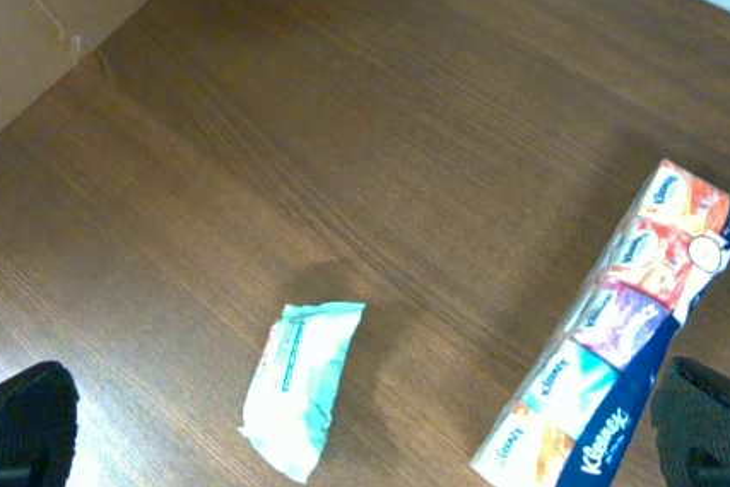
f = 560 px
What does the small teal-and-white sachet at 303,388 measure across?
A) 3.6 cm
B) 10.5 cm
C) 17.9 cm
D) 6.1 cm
D) 6.1 cm
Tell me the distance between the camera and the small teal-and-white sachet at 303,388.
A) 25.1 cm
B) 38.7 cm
B) 38.7 cm
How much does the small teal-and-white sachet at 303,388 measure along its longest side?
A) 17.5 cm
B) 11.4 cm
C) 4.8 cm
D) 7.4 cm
B) 11.4 cm
